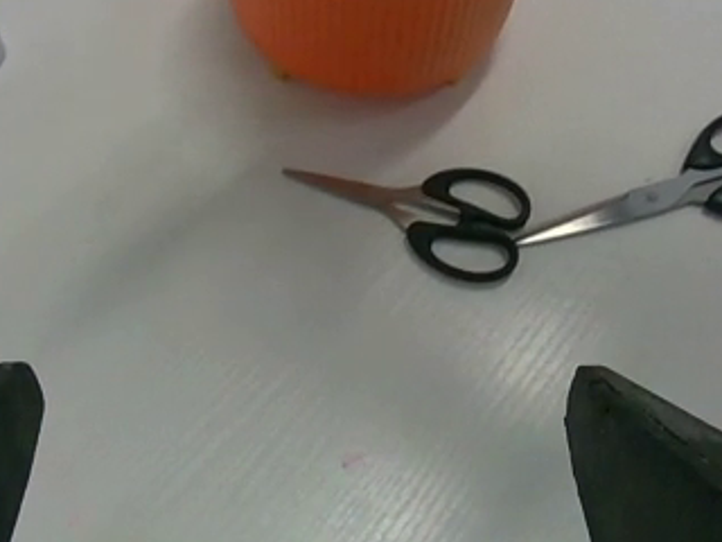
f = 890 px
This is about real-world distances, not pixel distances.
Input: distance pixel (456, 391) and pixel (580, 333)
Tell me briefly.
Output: Straight line: 0.063 meters.
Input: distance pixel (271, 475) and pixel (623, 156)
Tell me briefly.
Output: Straight line: 0.230 meters.
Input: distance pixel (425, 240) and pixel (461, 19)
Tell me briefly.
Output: Straight line: 0.098 meters.
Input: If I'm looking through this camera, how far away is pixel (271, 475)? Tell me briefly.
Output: Estimated at 0.350 meters.
